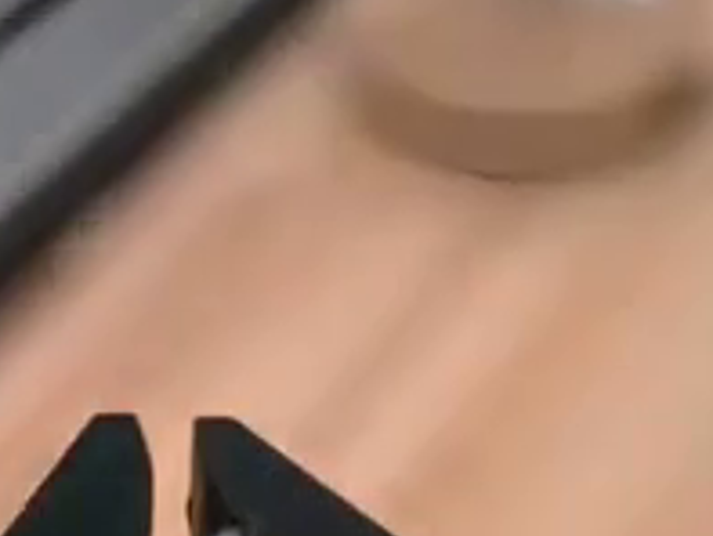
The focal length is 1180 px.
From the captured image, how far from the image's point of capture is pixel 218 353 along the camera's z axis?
1.321 feet

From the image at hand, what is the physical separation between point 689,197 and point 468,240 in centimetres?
7.6

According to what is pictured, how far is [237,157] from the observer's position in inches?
18.19

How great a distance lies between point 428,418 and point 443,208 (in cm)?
9.0

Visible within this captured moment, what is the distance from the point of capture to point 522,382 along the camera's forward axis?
39.4 centimetres

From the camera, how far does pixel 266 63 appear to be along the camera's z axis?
1.636 ft

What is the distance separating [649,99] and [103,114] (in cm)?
19.7

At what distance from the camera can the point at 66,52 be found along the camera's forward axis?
178.2 centimetres

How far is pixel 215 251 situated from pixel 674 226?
15.6cm

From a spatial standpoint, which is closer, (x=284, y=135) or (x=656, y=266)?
(x=656, y=266)

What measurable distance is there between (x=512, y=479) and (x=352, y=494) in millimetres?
47

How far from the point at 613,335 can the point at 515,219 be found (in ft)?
0.188

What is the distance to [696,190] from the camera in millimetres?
446

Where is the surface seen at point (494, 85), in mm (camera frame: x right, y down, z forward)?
(45, -65, 439)

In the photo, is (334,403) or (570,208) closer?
(334,403)

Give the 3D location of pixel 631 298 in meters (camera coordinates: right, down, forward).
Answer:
(0.086, 0.010, 0.416)

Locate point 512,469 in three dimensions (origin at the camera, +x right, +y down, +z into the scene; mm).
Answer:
(44, 60, 374)

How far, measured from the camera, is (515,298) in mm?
416

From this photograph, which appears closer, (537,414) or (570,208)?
(537,414)

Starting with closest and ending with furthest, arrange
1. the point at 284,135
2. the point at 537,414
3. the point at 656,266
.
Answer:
the point at 537,414
the point at 656,266
the point at 284,135

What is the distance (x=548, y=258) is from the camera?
0.426 m

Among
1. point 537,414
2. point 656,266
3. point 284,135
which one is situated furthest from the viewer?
point 284,135

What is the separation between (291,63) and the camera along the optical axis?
498 millimetres
